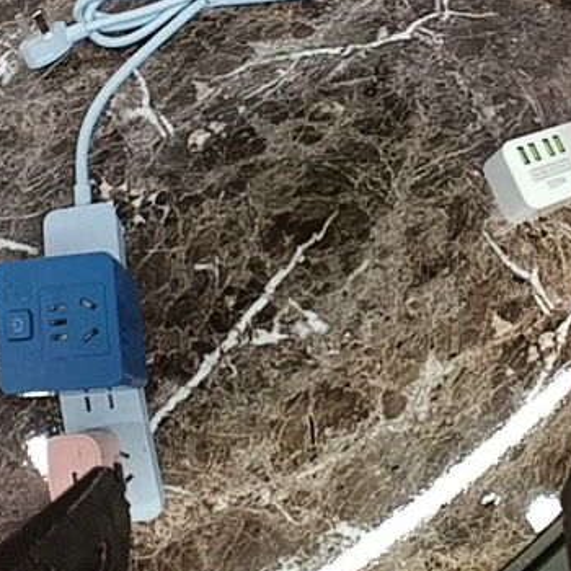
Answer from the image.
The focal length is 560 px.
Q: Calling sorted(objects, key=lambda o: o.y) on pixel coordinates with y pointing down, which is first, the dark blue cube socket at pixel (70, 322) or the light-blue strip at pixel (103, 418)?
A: the dark blue cube socket
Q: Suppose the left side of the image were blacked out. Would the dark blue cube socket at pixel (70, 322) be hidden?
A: yes
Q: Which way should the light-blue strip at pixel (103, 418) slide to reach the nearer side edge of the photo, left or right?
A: left
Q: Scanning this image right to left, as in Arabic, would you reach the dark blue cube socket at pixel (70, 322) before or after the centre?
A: after
